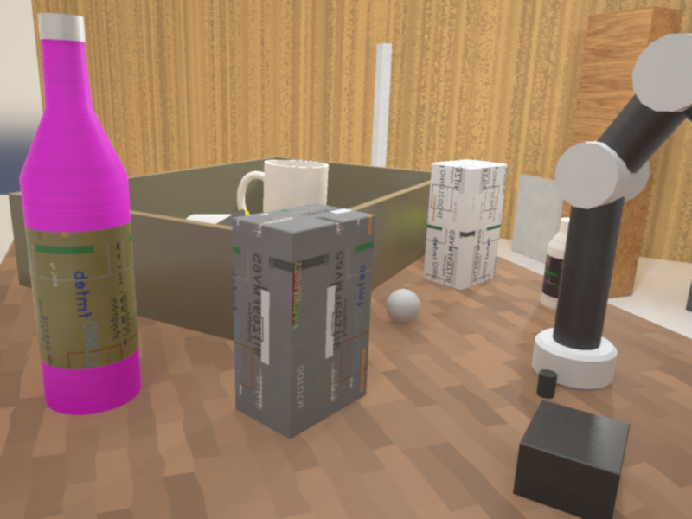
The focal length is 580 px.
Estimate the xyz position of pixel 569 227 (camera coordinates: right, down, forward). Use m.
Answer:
(0.203, -0.029, 0.530)

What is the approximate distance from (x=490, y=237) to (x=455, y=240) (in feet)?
0.213

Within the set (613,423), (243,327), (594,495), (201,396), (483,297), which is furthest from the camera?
(483,297)

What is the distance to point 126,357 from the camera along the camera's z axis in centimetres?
47.8

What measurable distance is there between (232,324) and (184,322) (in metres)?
0.065

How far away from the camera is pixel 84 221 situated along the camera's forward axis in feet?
1.402

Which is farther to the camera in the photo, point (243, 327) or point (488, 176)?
point (488, 176)

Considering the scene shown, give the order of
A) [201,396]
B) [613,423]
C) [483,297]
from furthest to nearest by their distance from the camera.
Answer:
[483,297]
[201,396]
[613,423]

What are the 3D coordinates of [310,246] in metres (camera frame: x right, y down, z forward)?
(-0.026, -0.009, 0.416)

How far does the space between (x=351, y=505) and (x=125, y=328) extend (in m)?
0.230

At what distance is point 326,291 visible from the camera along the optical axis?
0.440m

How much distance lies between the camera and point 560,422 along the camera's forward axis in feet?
1.332

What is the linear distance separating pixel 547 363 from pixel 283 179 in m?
0.376

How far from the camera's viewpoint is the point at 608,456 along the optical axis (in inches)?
14.54

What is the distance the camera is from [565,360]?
531mm

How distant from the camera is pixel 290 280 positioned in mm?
409

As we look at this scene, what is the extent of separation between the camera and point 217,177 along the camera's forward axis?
1.067m

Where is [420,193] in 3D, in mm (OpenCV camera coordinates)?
(117, -103, 908)

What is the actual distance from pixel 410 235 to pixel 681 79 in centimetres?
49.8

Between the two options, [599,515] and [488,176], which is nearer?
[599,515]

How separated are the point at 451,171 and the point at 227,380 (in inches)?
16.52

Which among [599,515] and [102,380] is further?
[102,380]

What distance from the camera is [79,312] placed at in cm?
44.3
